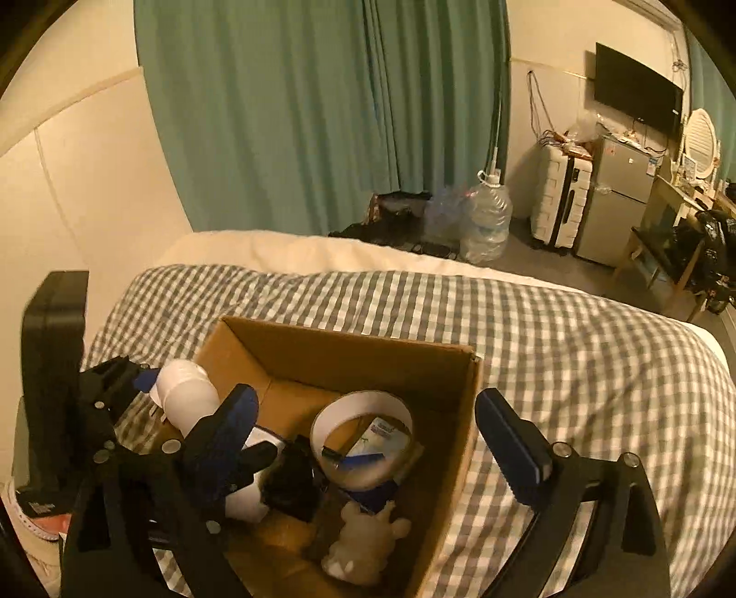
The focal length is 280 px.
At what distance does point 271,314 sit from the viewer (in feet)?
1.09

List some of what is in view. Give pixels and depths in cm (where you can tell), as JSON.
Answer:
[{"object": "water jug", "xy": [488, 217]}, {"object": "small fridge", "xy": [615, 198]}, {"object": "small packet", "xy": [382, 432]}, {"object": "checked bedspread", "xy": [575, 350], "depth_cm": 22.6}, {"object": "suitcase", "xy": [558, 198], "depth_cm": 119.8}]

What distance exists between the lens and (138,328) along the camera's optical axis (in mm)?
319

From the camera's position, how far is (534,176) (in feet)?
4.98

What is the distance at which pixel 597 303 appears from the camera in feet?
0.83

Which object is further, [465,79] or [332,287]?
[465,79]

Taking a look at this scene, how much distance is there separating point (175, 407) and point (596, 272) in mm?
1850

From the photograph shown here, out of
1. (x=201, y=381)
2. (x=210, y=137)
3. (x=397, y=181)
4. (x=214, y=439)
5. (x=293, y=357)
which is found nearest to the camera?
(x=214, y=439)

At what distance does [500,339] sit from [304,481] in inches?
8.79

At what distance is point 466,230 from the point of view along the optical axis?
140.2cm

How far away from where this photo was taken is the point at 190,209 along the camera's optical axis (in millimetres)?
674

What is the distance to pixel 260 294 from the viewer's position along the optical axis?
1.229ft

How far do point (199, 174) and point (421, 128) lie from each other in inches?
62.89

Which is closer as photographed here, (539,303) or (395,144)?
(539,303)

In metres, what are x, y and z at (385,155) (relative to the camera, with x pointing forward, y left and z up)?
(1.874, -0.112, 1.137)

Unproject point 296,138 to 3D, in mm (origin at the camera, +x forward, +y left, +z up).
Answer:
(1064, 328, 759)

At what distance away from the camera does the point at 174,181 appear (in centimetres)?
58.7

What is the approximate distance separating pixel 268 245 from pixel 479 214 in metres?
1.07
